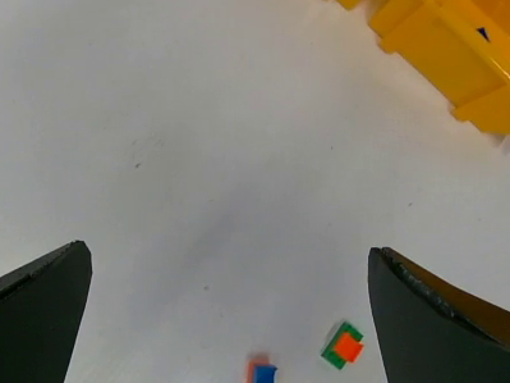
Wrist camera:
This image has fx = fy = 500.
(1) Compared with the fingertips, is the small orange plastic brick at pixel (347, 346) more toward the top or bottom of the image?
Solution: bottom
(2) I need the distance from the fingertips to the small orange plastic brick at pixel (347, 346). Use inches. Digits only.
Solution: 9.9
